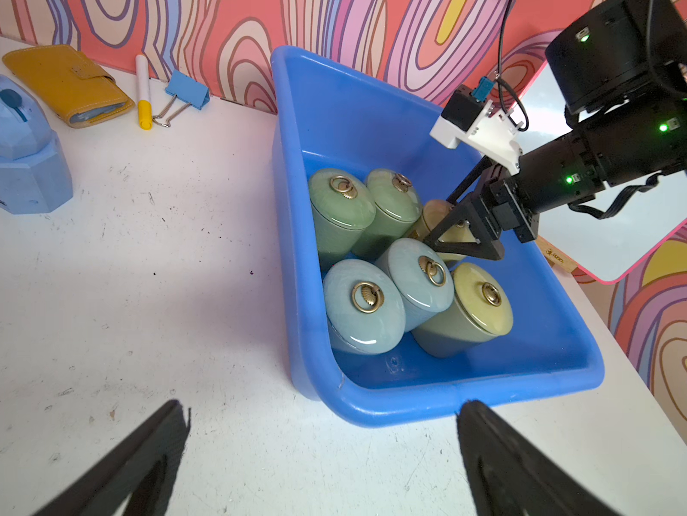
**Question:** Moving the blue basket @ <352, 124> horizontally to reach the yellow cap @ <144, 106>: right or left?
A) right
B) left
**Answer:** B)

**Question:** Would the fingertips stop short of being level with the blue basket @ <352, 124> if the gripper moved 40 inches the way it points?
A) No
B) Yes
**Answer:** A)

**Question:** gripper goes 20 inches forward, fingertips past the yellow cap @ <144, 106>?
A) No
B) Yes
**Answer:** B)

